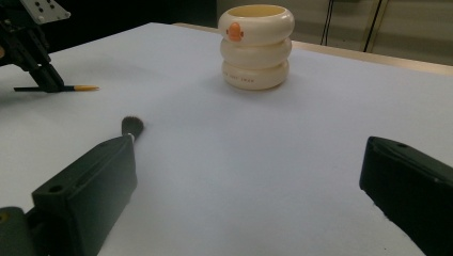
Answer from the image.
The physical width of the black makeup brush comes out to 2 cm.
